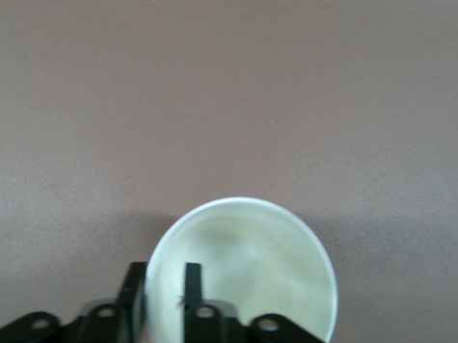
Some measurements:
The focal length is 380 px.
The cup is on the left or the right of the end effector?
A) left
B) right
B
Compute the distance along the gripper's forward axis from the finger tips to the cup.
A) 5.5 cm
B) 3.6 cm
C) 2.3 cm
B
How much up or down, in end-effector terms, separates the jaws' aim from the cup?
0.2 cm up
